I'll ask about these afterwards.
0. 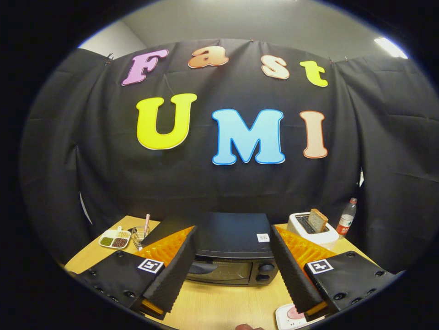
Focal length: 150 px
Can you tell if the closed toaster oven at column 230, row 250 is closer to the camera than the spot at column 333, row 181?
Yes

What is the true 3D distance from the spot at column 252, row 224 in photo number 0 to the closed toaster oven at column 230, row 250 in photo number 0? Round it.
13 centimeters

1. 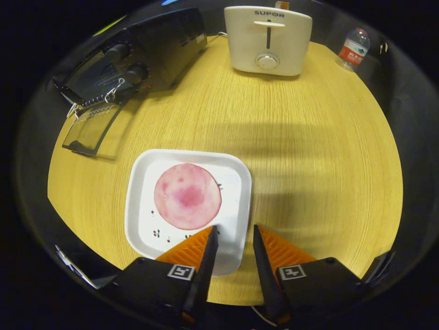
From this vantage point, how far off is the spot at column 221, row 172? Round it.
16 centimeters

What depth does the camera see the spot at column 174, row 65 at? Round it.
19 centimeters

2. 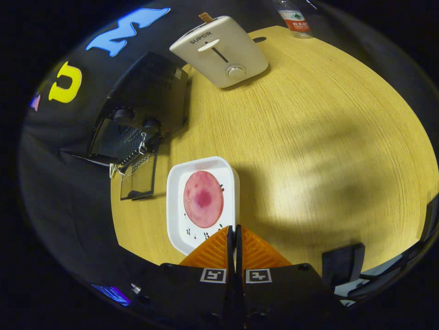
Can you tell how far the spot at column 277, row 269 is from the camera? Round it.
6 centimeters

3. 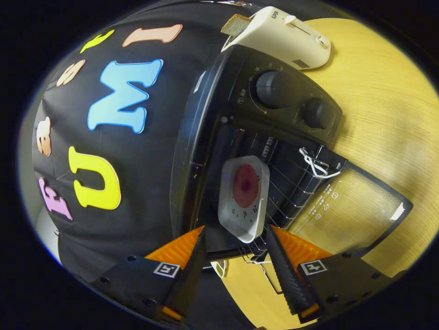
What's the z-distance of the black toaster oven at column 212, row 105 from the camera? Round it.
10 centimeters

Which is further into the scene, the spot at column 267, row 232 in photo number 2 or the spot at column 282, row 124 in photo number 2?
The spot at column 282, row 124 in photo number 2

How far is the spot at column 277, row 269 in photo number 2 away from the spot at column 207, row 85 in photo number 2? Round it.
44 centimeters

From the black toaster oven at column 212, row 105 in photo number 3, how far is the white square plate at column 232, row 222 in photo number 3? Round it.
23 centimeters

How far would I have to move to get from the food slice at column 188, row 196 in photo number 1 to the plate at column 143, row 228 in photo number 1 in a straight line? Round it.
9 centimeters

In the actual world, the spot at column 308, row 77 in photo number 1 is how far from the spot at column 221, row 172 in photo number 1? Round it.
25 centimeters

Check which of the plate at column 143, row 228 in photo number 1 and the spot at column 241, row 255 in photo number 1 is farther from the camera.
The plate at column 143, row 228 in photo number 1

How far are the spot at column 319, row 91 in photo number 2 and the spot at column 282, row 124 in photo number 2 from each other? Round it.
10 centimeters

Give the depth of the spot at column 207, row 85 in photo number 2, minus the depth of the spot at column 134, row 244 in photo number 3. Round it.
-21 centimeters

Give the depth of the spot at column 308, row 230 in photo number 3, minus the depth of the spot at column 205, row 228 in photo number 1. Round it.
3 centimeters

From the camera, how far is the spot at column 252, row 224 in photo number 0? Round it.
37 centimeters

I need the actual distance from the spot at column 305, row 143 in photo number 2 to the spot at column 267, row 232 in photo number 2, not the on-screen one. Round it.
14 centimeters

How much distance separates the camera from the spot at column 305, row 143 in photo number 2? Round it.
16 centimeters

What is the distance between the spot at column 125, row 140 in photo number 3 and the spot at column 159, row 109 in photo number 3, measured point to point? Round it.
18 centimeters

